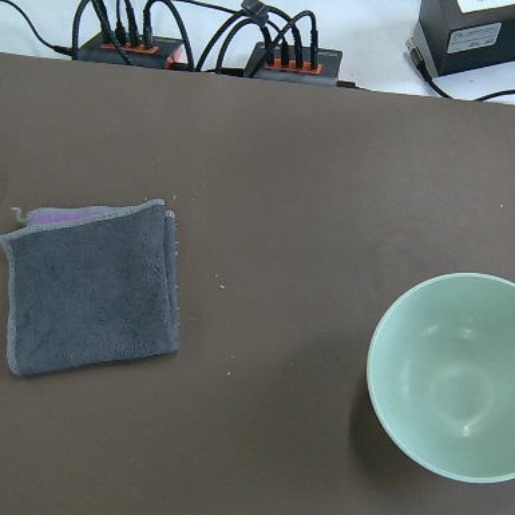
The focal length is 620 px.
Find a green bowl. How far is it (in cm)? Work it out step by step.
Location: (474, 373)
Edge pixels: (474, 273), (474, 482)
Apparent span = 482 - 273 = 209 px
Actual span: about 13.2 cm
Distance = focal length * actual span / apparent span = 620 * 13.2 / 209 = 39.2 cm
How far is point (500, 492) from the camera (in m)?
0.419
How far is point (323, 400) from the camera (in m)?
0.442
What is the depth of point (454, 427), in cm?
42.2
